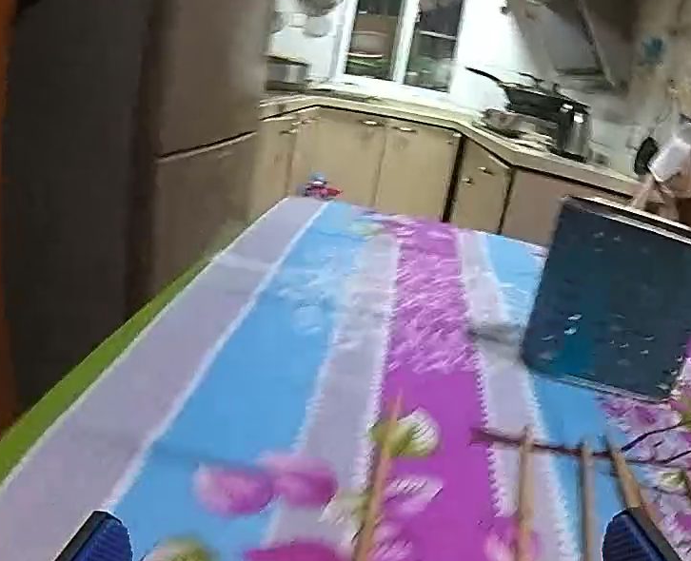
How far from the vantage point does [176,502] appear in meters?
0.266

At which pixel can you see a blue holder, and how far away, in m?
[624, 305], 0.422 m

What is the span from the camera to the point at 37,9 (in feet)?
2.758

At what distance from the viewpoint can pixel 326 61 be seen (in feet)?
11.469

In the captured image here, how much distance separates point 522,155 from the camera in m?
1.782

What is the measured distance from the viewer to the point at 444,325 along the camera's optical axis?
20.38 inches

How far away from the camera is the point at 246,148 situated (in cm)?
132.3

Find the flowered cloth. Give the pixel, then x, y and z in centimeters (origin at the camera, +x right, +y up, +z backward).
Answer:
[424,305], at (7.6, -2.4, -55.5)

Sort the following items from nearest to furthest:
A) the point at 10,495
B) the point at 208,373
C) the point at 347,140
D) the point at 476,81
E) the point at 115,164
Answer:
1. the point at 10,495
2. the point at 208,373
3. the point at 115,164
4. the point at 347,140
5. the point at 476,81

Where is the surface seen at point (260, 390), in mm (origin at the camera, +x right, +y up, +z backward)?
(-56, -71, -374)

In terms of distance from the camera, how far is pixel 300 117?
2564 millimetres

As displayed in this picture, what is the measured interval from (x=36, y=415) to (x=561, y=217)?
39.5 centimetres

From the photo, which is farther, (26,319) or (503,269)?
(26,319)

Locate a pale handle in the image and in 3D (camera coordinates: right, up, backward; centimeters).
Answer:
(650, 182), at (93.3, 32.5, -162.2)

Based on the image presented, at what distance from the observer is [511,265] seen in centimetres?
73.6

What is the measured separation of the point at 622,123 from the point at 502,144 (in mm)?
662

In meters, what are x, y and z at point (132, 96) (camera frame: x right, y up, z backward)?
(-0.344, 0.304, -0.878)

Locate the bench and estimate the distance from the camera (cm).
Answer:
(215,381), 37.4 cm

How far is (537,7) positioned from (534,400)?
2877mm

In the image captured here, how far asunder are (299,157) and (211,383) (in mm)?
2448

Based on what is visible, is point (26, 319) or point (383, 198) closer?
point (26, 319)
